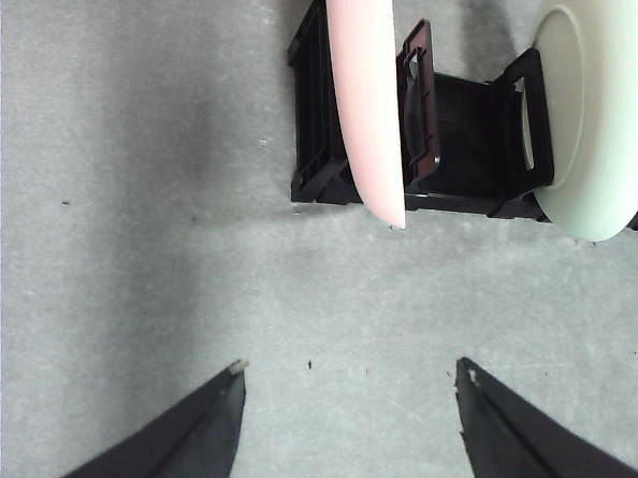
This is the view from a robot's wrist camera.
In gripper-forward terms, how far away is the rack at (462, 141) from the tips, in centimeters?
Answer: 31.4 centimeters
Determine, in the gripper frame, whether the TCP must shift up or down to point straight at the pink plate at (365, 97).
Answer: Up
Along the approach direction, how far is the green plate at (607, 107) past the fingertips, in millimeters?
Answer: 176 millimeters
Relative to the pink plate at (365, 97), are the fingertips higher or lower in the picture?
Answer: Lower
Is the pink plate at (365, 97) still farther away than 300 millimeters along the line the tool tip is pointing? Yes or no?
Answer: No
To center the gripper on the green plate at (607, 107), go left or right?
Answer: Right
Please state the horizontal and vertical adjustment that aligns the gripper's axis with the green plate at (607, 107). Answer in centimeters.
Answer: Right: 13.9 centimeters, then up: 5.4 centimeters
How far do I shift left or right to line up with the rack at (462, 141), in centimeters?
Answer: Right: 9.2 centimeters
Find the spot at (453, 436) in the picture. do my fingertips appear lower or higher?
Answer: Higher
